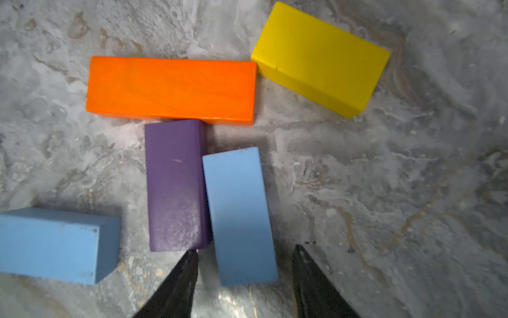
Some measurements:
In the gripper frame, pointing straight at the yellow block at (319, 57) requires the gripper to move up.
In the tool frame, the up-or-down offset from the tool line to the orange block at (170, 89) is 7.5 cm up.
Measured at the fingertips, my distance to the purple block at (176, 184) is 5.2 cm.
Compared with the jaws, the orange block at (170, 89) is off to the left.
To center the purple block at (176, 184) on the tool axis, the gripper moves 3.5 cm left and 3.7 cm up.
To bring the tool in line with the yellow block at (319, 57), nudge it right.
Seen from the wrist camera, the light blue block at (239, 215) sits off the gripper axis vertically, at 2.7 cm up.
